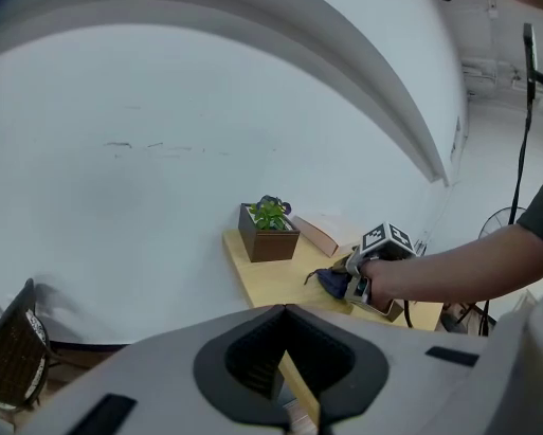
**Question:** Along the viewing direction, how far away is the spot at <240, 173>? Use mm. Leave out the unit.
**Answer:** 504

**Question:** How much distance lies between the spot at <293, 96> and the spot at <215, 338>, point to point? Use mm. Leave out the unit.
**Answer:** 617

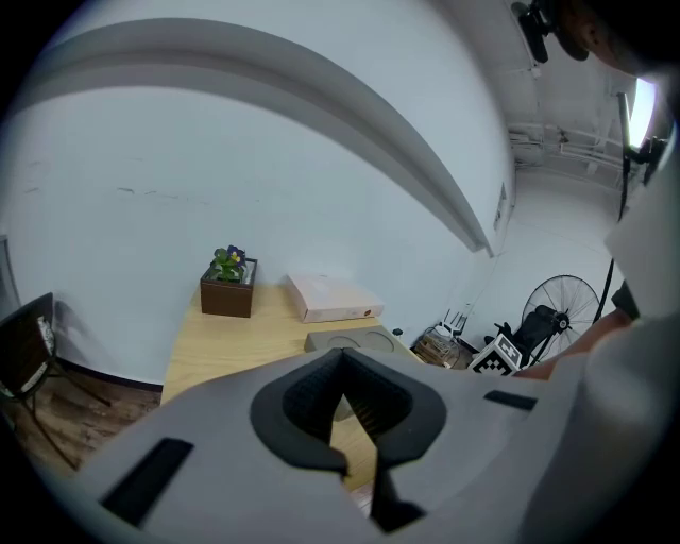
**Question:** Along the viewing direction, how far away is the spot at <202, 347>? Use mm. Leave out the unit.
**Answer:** 244

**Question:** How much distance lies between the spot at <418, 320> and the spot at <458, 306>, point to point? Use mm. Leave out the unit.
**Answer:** 1132

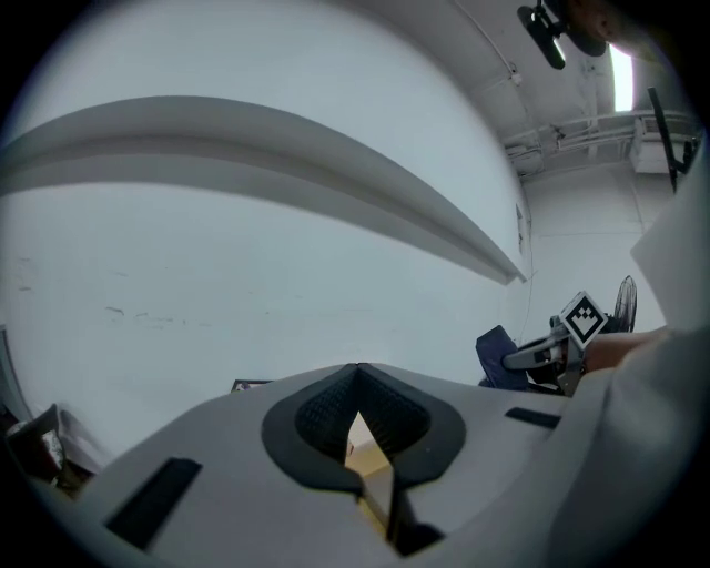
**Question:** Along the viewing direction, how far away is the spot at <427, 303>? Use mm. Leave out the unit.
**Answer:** 726

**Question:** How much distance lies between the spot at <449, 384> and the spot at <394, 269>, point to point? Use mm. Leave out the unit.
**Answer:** 559

